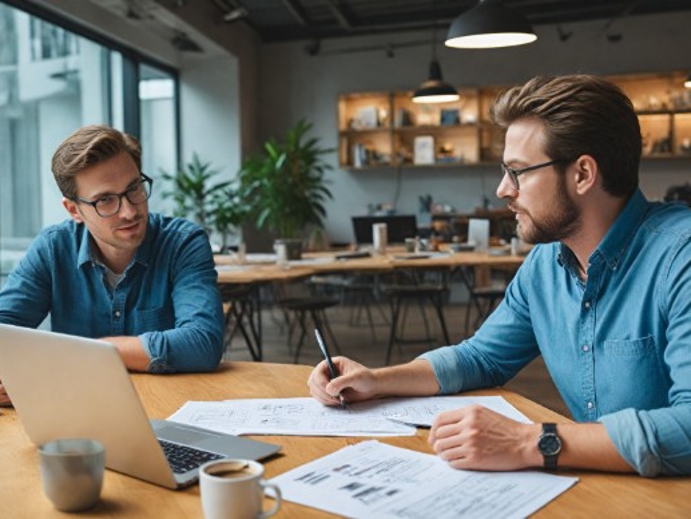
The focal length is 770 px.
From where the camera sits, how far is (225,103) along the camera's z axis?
918cm

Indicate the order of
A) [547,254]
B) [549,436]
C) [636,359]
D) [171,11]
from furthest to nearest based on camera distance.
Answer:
[171,11] > [547,254] > [636,359] > [549,436]

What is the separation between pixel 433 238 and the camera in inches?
233

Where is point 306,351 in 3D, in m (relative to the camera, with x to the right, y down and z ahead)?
(-0.32, 0.75, 6.28)

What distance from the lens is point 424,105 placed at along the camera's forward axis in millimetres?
9557

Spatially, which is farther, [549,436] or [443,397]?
[443,397]

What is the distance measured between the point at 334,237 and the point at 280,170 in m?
1.87

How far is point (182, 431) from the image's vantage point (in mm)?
1345

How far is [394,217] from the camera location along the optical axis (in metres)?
6.44

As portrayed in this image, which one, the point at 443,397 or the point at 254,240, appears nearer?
the point at 443,397

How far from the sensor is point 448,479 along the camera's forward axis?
1.13 metres

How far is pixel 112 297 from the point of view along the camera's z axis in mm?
2096

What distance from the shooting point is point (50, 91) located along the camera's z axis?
6095mm

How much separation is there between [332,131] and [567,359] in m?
8.52

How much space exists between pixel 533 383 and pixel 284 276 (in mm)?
1796

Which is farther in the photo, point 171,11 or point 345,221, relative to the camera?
point 345,221

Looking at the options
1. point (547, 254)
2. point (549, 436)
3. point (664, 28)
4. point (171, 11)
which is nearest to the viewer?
point (549, 436)

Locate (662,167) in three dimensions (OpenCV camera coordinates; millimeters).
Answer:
(3701, -1070, 9002)

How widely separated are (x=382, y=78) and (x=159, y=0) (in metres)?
3.59

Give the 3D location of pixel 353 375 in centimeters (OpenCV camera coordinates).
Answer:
(2, 23, 153)

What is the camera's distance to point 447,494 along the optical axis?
1070 mm

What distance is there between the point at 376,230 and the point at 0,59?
293cm

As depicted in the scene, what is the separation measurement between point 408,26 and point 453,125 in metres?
1.37
